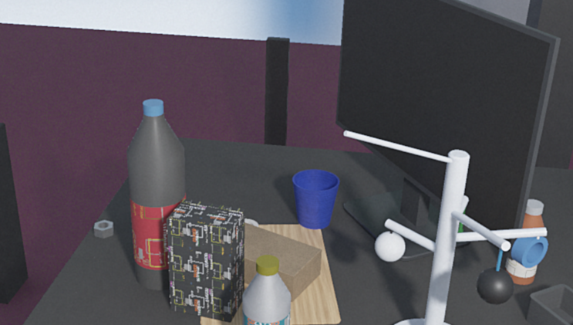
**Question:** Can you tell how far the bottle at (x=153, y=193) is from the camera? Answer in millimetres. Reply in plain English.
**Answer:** The distance from the camera to the bottle at (x=153, y=193) is 1092 millimeters.

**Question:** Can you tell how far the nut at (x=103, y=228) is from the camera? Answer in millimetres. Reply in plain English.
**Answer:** The distance from the camera to the nut at (x=103, y=228) is 1302 millimeters.

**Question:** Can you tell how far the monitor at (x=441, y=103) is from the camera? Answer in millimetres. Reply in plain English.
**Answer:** The distance from the camera to the monitor at (x=441, y=103) is 1202 millimeters.

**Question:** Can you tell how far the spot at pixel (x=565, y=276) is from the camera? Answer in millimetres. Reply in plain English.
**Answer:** The distance from the camera to the spot at pixel (x=565, y=276) is 1242 millimeters.

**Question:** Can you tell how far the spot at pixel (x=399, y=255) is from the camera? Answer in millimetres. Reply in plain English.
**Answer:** The distance from the camera to the spot at pixel (x=399, y=255) is 1023 millimeters.

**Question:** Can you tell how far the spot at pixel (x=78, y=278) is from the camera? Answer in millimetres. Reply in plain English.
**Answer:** The distance from the camera to the spot at pixel (x=78, y=278) is 1194 millimeters.

